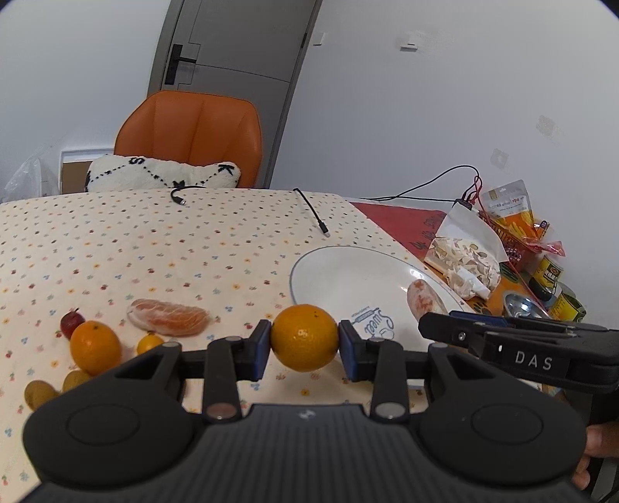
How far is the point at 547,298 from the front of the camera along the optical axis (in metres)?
0.516

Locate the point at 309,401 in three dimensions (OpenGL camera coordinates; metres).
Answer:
(0.002, -0.109, -0.202)

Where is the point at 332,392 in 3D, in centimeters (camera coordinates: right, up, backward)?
(2.1, -10.8, -21.3)

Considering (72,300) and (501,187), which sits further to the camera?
(501,187)

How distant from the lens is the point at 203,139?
810mm

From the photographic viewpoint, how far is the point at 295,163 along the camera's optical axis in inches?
64.95

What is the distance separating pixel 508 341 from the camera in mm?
110

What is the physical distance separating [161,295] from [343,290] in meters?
0.196

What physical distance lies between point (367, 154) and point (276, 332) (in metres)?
1.196

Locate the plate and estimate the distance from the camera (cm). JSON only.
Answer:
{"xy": [340, 278], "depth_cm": 33.3}

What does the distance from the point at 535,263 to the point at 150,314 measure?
0.864 m

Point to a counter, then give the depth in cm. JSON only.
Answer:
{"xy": [154, 239], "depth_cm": 32.0}

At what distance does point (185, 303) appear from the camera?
0.250 meters

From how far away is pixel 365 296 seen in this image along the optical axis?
0.328m

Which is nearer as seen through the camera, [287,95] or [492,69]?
[492,69]

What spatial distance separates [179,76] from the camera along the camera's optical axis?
3.980ft

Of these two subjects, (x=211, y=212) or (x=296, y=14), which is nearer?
(x=211, y=212)

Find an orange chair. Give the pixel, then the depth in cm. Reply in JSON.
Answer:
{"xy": [190, 135], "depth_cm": 79.9}

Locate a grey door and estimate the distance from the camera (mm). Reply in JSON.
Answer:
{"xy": [232, 58], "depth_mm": 1295}

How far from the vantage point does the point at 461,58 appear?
0.733 m

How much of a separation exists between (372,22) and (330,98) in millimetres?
487
